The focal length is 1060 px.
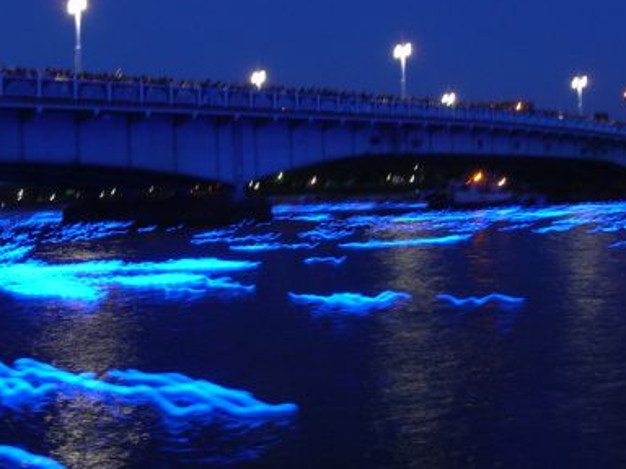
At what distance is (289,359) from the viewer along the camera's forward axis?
12247mm

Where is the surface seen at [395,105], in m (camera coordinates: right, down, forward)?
(4.43, -6.98, 56.54)

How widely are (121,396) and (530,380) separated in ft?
13.0

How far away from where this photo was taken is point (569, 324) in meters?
13.7

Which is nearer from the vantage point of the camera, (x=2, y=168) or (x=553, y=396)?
(x=553, y=396)

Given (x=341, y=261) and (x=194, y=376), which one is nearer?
(x=194, y=376)

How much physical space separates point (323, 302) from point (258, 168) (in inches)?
1302

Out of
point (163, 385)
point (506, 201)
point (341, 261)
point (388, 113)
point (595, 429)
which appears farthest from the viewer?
point (506, 201)

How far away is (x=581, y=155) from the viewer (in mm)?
71921

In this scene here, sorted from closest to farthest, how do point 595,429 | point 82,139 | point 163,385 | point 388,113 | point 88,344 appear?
point 595,429 < point 163,385 < point 88,344 < point 82,139 < point 388,113

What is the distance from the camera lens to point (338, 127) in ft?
180

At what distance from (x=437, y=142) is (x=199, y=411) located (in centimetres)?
5187

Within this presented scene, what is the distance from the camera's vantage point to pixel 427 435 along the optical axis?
8351mm

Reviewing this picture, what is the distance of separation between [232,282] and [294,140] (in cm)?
3090

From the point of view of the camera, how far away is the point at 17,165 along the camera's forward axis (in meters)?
41.1

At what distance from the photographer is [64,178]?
49.6 metres

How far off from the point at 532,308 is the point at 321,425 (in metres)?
7.42

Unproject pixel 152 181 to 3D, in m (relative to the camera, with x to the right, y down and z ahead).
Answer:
(-7.56, -2.52, 50.52)

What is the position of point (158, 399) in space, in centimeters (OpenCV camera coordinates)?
(-145, 156, 1022)

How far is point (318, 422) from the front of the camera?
8.97m

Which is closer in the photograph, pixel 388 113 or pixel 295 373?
pixel 295 373

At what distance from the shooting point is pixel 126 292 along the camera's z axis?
2097 cm

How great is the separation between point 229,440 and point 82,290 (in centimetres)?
1393
